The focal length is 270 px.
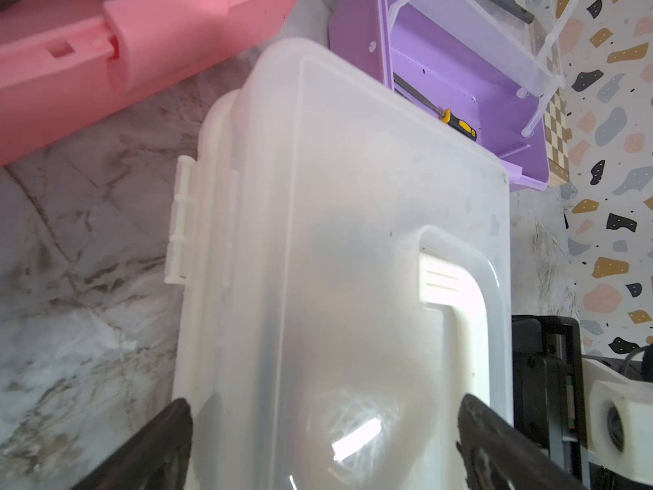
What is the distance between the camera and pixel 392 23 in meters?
0.197

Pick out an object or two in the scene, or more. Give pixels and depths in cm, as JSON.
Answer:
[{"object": "hinge", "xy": [181, 221], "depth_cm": 10.5}]

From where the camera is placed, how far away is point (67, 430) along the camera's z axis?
135mm

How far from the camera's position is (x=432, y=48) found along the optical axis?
1.020 feet

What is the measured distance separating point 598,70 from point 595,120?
0.087 m

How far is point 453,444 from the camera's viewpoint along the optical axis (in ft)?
0.403

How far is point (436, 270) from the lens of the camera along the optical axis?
0.125 meters

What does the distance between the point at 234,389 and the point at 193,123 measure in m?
0.163

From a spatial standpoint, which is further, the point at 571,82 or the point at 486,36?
the point at 571,82

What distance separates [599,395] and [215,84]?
0.285 meters

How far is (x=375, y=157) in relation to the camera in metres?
0.114

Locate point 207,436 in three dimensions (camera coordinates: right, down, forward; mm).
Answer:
(-38, 58, 86)

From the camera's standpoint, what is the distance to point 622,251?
53.6cm

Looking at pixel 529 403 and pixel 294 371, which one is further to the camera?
pixel 529 403

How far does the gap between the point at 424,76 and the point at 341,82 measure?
279 mm

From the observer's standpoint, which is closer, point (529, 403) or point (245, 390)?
point (245, 390)

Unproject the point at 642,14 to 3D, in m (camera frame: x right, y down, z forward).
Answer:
(0.554, -0.379, 0.502)

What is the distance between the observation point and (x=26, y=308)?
0.132 metres
